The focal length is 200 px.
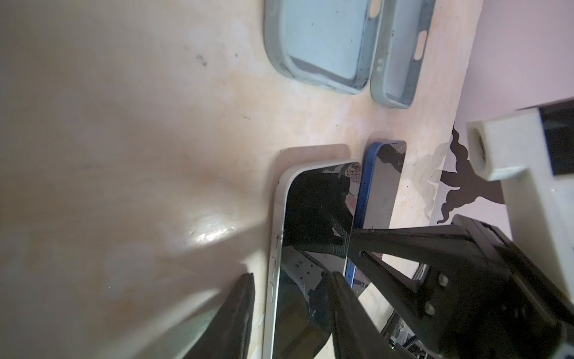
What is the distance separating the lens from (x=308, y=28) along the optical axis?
87 mm

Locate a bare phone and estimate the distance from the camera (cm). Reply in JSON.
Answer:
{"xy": [310, 217], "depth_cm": 10.9}

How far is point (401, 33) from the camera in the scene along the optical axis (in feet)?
0.510

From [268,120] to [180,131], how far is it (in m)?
0.035

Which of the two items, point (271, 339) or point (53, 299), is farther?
point (271, 339)

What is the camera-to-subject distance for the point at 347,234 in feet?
0.481

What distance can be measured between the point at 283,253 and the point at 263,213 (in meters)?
0.021

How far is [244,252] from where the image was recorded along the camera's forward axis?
0.093 m

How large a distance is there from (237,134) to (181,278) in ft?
0.179

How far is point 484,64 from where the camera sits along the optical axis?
1.497ft

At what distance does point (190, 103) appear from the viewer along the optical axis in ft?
0.207

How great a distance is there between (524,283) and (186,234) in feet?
0.534

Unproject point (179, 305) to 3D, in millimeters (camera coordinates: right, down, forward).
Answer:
(-42, 48, 76)

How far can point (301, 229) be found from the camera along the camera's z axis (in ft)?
0.347

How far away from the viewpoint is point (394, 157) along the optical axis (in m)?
0.180

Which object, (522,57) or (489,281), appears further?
(522,57)

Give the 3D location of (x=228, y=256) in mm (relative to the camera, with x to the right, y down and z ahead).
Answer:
(-27, 35, 87)

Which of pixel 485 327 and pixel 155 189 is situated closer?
pixel 155 189
